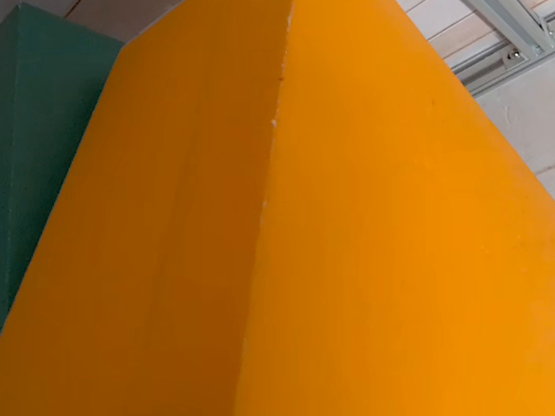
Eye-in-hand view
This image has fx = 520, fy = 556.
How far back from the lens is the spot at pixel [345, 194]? 13.8 cm
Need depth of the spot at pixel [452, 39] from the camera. 54.9 cm
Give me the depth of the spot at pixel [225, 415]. 9.7 cm
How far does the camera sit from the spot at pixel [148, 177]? 16.2 cm
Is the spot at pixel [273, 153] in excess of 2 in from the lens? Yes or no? yes
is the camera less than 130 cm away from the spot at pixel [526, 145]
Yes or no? yes
